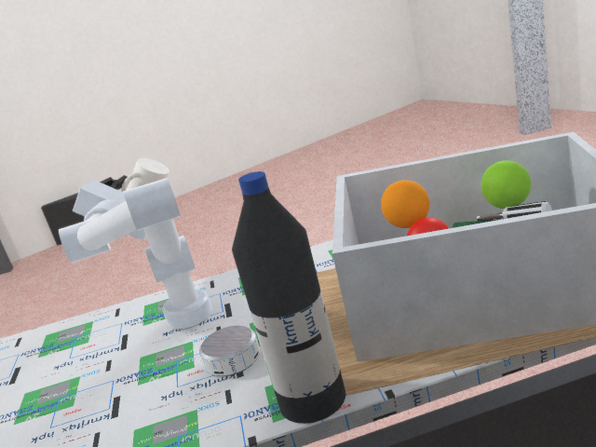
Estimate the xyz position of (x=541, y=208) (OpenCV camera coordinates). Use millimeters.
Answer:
(344, -22, 849)

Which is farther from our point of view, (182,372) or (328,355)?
(182,372)

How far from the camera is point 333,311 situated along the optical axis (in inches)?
38.66

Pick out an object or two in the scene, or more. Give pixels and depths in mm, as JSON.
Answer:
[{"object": "screwdriver", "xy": [518, 210], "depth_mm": 880}, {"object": "bottle", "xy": [286, 305], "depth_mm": 693}, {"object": "can", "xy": [229, 350], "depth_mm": 886}]

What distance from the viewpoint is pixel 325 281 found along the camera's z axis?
1.080 m

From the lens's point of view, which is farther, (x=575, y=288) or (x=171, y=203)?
(x=171, y=203)

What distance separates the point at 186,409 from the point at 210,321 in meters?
0.221

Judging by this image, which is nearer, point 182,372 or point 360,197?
point 182,372

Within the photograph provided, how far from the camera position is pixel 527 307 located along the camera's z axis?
79.3 centimetres

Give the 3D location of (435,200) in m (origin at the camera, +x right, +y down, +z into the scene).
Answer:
(0.237, -0.039, 1.046)

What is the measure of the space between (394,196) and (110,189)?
59.5 centimetres

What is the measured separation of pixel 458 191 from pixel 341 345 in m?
0.347

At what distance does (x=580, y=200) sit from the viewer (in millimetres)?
975

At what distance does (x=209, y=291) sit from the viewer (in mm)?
1149

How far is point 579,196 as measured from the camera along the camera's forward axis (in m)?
0.977

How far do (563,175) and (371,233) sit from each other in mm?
340

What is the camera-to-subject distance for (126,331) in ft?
3.554

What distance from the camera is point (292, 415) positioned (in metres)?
0.760
